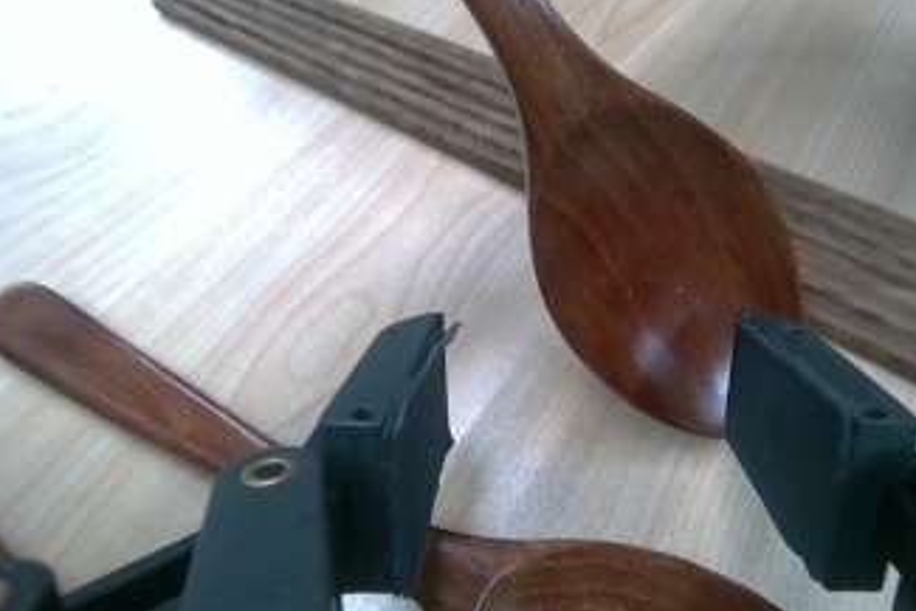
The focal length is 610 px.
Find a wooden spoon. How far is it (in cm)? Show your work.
Pixel: (660, 243)
Edge pixels: (532, 228), (752, 167)
Size in pixels = √((752 - 532)² + (228 - 167)²) = 228 px
Physical size ≈ 3.7 cm
Distance from the camera = focal length · physical size / size in pixels = 610 · 3.7 / 228 = 9.9 cm
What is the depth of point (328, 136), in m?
0.168
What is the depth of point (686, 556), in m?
0.111
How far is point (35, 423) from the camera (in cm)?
12.0
